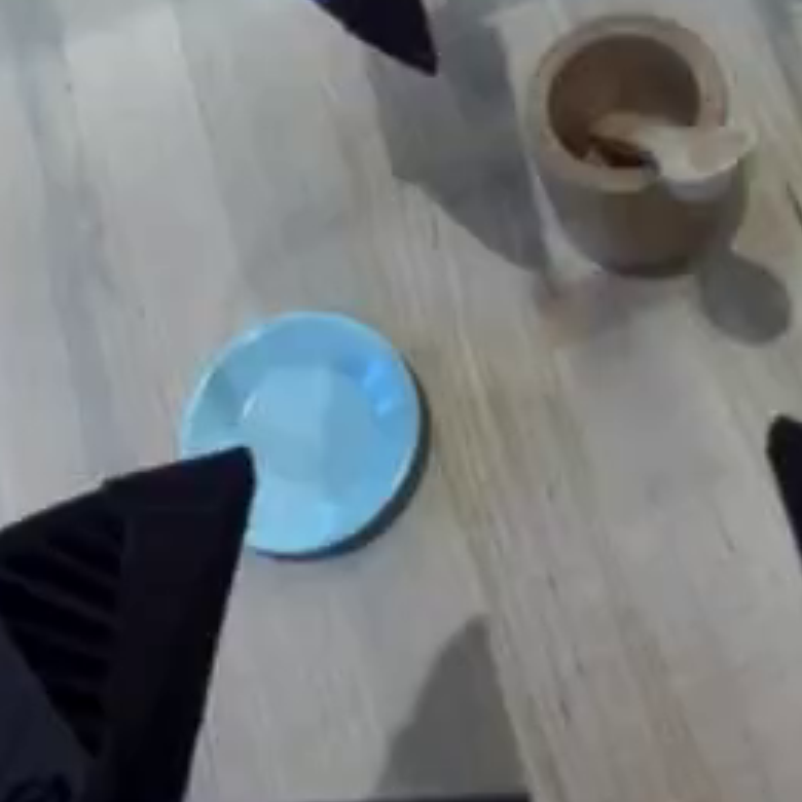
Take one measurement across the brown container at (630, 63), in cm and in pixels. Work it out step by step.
Physical size: about 7.8 cm
Edge pixels: (629, 16), (629, 272)
Size in the image = 272 - 16 = 256 px
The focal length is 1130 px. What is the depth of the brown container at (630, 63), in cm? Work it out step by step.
Depth = focal length * physical size / size in the image = 1130 * 7.8 / 256 = 34.4 cm
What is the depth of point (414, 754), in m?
0.33
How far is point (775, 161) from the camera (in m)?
0.37
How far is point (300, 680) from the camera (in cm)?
34.3
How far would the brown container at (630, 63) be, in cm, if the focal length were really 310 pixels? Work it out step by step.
Depth = focal length * physical size / size in the image = 310 * 7.8 / 256 = 9.4 cm
